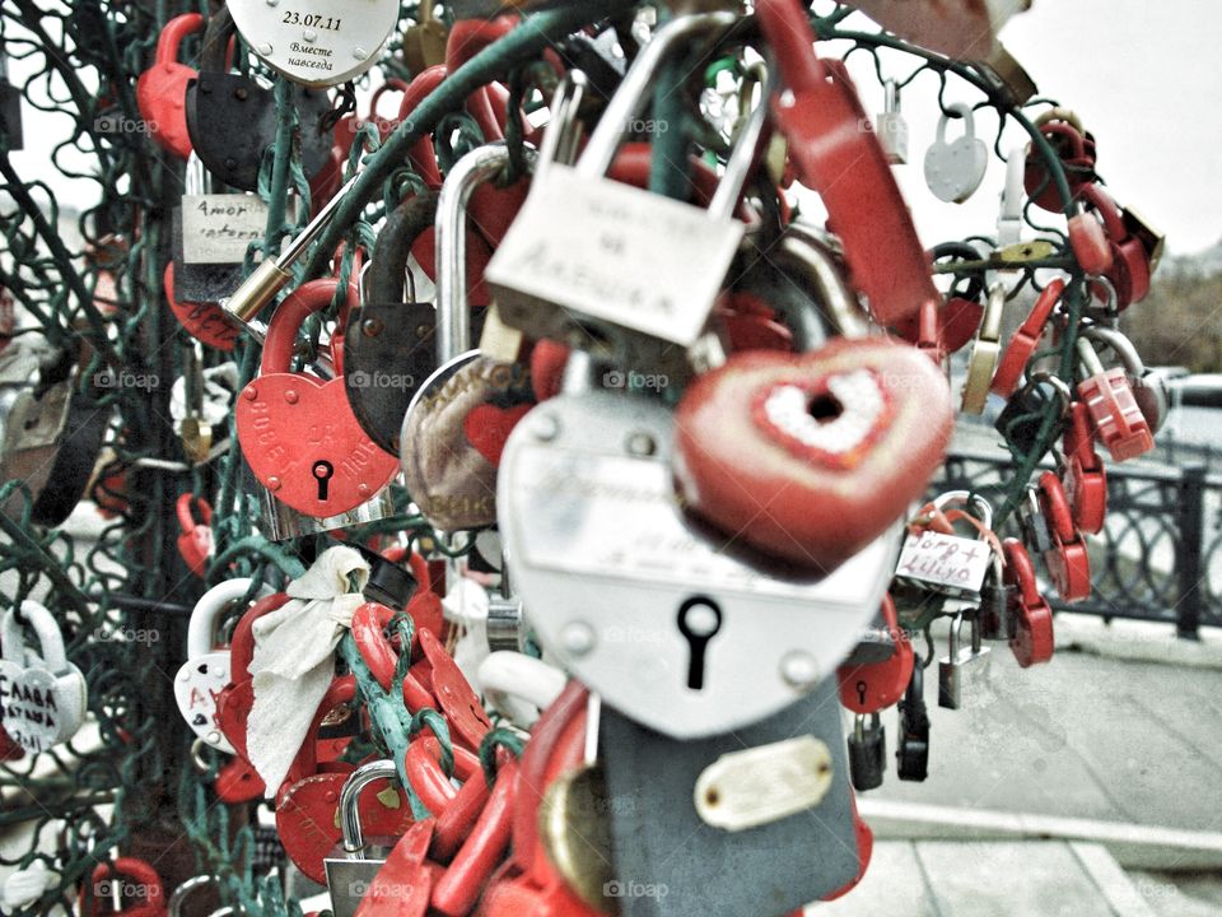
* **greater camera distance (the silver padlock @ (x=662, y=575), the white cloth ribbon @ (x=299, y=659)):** the white cloth ribbon
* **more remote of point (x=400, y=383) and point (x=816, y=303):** point (x=400, y=383)
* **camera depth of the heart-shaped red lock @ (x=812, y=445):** 11.0 inches
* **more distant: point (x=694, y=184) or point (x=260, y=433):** point (x=260, y=433)
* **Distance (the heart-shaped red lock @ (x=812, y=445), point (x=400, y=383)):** 7.4 inches
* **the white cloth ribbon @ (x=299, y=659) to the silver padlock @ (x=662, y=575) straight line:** 11.5 inches
